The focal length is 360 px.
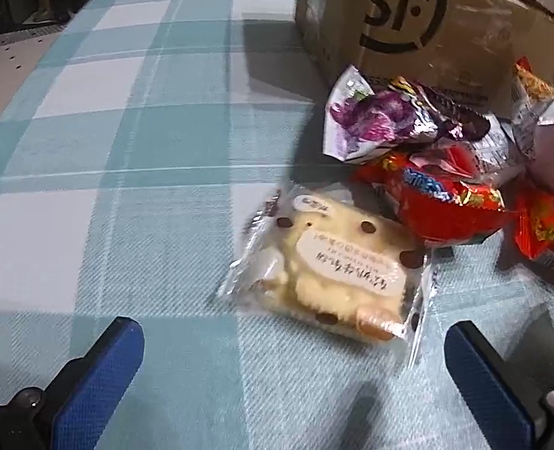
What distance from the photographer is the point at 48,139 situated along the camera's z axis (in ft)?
0.696

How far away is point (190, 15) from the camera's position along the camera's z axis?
341 millimetres

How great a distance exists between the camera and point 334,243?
0.158 metres

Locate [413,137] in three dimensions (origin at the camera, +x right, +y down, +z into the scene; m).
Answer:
(0.070, -0.045, 0.173)

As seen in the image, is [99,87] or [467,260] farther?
[99,87]

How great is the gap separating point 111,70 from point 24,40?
5.438 ft

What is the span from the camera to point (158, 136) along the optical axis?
8.62 inches

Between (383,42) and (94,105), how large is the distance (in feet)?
0.688

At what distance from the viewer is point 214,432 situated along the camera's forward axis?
0.123 meters

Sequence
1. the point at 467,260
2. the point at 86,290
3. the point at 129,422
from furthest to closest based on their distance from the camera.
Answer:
the point at 467,260
the point at 86,290
the point at 129,422

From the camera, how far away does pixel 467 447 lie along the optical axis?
0.121m

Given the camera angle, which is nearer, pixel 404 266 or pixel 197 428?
pixel 197 428

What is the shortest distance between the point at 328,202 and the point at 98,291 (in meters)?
0.119

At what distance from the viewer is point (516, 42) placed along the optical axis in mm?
200

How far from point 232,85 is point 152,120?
68 millimetres

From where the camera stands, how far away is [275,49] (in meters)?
0.297

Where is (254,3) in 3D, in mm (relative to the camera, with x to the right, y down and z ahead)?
(-29, -260, 370)

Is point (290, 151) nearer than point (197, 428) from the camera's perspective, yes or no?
No

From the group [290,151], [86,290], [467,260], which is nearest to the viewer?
[86,290]

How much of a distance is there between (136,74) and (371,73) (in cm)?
18.4

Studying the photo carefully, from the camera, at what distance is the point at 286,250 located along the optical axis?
15.4 centimetres

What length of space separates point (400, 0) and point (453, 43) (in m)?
0.053

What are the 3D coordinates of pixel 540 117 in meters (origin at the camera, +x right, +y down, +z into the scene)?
(0.167, -0.068, 0.178)
